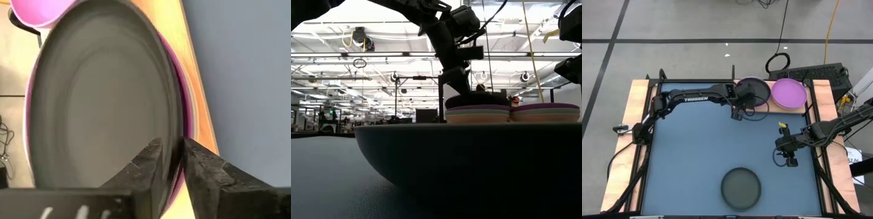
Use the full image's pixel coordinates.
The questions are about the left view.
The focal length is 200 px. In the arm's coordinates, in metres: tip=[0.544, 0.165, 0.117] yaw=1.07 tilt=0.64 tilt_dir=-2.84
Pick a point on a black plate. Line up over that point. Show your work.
Black plate: at (97, 97)
Going straight down, the gripper lands at: (179, 145)
Offset right in the image ≈ -0.092 m
Offset up in the image ≈ 0.039 m
Image right, in the arm's axes = (cos(yaw), sin(yaw)) = (cos(1.07), sin(1.07)) = (0.480, 0.877)
Image up, in the arm's axes = (-sin(yaw), cos(yaw)) = (-0.877, 0.480)
Move = offset right × image right + offset up × image up = -0.092 × (0.480, 0.877) + 0.039 × (-0.877, 0.480) = (-0.078, -0.062) m
Target = tip + move = (0.544, 0.165) + (-0.078, -0.062) = (0.466, 0.103) m
Distance to move = √((-0.078)² + (-0.062)²) = 0.100 m
Already lined up (within 0.02 m)? 0.100 ≥ 0.02, so no
